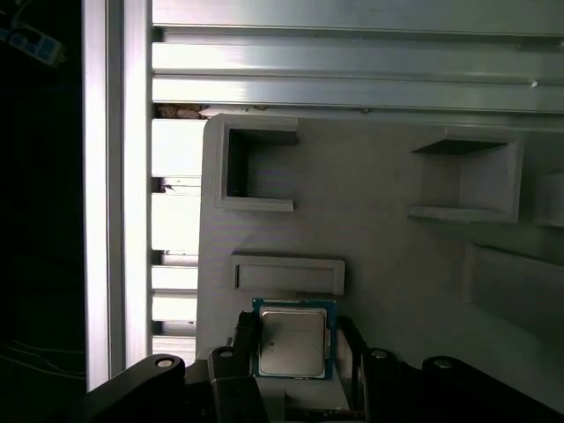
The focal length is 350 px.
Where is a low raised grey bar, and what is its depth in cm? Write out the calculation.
Position in the image: (287, 274)
Endpoints: (231, 272), (344, 277)
Size in the image = √((344 - 231)² + (277 - 272)²) = 113 px
Real size ≈ 5.6 cm
Distance = focal length × real size / size in the image = 350 × 5.6 / 113 = 17.3 cm
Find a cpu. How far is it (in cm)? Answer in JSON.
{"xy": [293, 345], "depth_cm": 15.6}
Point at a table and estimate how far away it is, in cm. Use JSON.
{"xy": [352, 83], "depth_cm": 18.6}
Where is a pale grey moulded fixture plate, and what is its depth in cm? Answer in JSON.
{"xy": [379, 256], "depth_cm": 18.4}
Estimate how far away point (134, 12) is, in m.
0.184
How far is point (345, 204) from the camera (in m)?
0.182
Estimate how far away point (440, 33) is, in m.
0.183
